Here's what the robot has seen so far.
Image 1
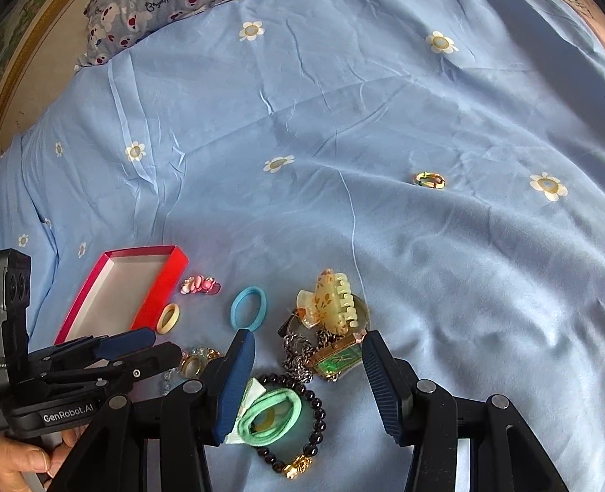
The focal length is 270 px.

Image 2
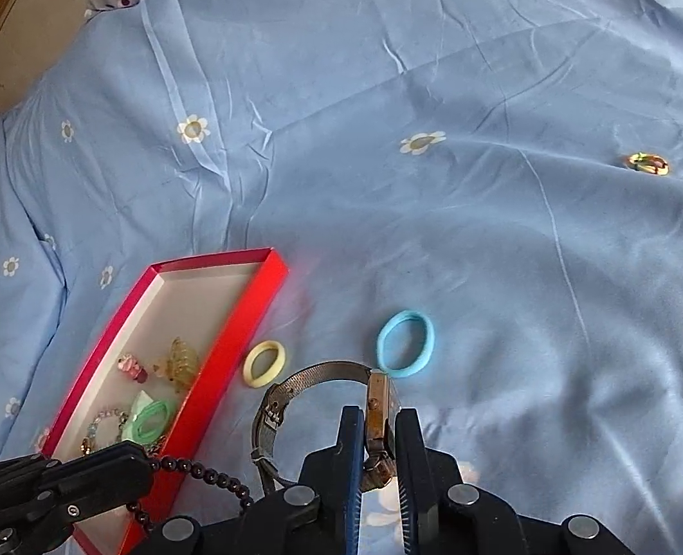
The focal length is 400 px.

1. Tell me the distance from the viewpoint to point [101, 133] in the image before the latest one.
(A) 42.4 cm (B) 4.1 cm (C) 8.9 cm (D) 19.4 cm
A
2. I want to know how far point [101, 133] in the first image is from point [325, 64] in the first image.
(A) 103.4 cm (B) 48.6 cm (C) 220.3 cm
B
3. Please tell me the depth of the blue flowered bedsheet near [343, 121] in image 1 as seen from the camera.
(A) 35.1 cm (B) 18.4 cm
A
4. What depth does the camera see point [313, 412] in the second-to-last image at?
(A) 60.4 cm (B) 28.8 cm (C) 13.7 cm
C
